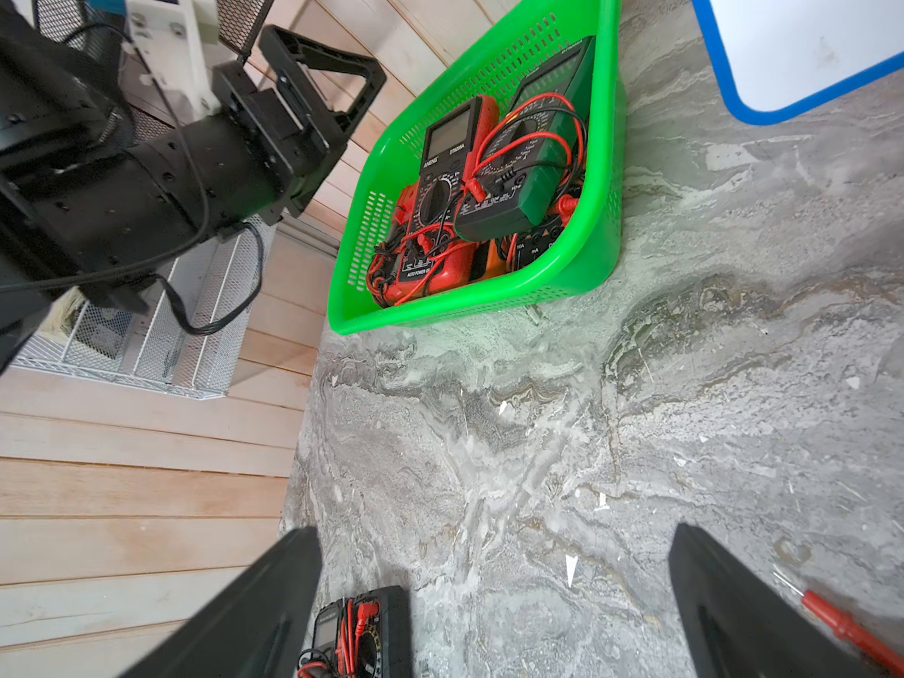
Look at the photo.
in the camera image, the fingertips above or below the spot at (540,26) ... below
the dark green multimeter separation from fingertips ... 227 millimeters
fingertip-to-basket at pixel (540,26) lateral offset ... right 37 millimeters
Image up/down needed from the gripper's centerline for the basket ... up
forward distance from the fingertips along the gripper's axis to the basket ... 375 millimeters
